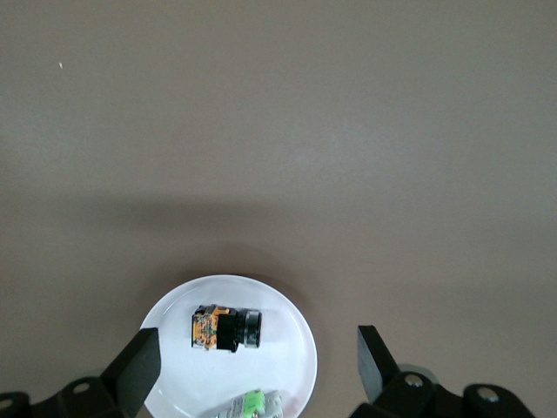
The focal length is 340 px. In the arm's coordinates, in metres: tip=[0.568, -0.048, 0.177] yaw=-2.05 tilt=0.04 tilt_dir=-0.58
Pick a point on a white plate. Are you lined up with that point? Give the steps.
White plate: pixel (200, 380)
Where the gripper would land: (267, 255)
Gap right in the image: about -0.074 m
Gap up in the image: about -0.134 m
Image right, in the arm's axes = (cos(yaw), sin(yaw)) = (cos(-2.05), sin(-2.05)) = (-0.461, -0.887)
Image up, in the arm's axes = (-sin(yaw), cos(yaw)) = (0.887, -0.461)
Move = gap right * image right + gap up * image up = -0.074 * (-0.461, -0.887) + (-0.134) * (0.887, -0.461) = (-0.085, 0.127) m
Target = tip + move = (0.568, -0.048) + (-0.085, 0.127) = (0.483, 0.079) m
Length of the move = sqrt((-0.085)^2 + 0.127^2) = 0.153 m
Lined up (within 0.02 m)? 0.153 >= 0.02, so no
